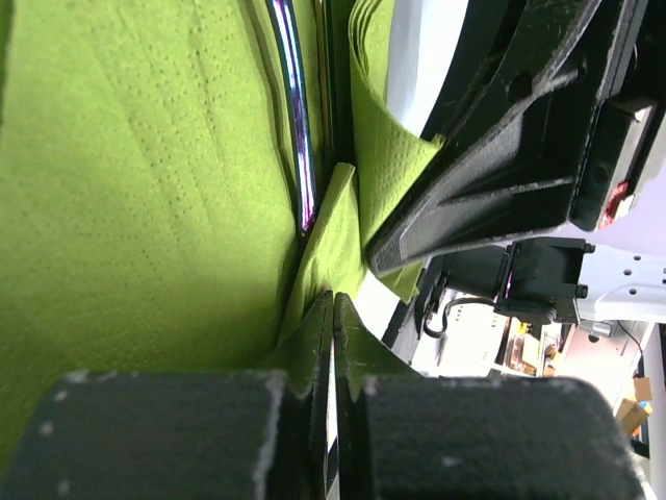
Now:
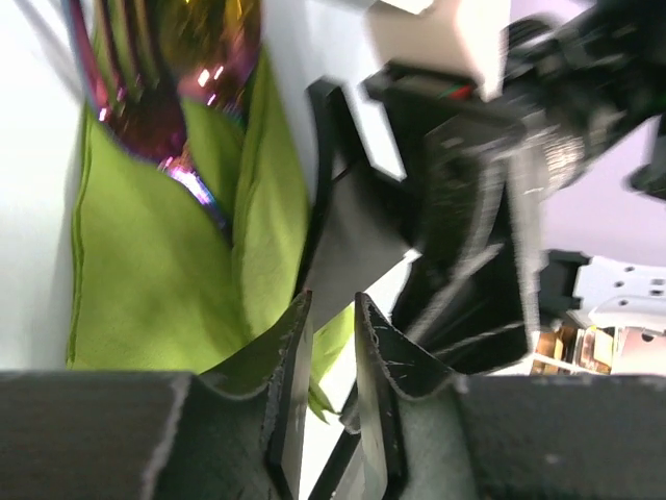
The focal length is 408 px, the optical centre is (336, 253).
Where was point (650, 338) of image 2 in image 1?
[596, 339]
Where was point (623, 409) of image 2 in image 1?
on the gripper
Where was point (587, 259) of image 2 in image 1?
[592, 247]
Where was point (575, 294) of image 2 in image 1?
[580, 282]
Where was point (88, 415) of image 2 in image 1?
on the gripper
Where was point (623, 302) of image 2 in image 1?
[632, 291]
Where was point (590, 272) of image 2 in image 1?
[594, 260]
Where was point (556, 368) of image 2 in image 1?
[489, 369]
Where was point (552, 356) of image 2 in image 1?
[484, 358]
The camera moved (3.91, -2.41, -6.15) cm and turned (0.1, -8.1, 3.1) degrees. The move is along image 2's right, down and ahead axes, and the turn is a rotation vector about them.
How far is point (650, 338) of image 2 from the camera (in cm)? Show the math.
In image 1: (596, 339)
Lens distortion: small
Without the rotation = (596, 339) rotated by (-0.1, 8.1, -3.1) degrees = (691, 332)
Disparity in x = 691 - 650 = 41 px
Pixels from centre = 691 - 336 = 355 px
Depth = (focal length * move right - pixels from centre * move ahead) / disparity = (408 * 3.91 - 355 * (-6.15)) / 41 = (1595.28 - (-2183.25)) / 41 = 3778.53 / 41 = 92.2 cm
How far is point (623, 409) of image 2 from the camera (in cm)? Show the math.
In image 1: it moves with the camera, so can't triangulate
Depth by eye ~ 3.2 cm
